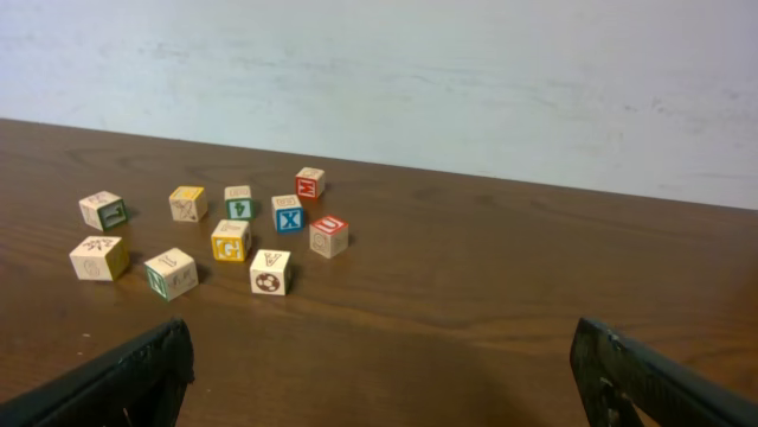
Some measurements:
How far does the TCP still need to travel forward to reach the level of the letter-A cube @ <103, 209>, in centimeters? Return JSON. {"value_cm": 29.5}
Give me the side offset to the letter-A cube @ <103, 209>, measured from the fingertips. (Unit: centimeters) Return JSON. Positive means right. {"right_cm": -29.1}
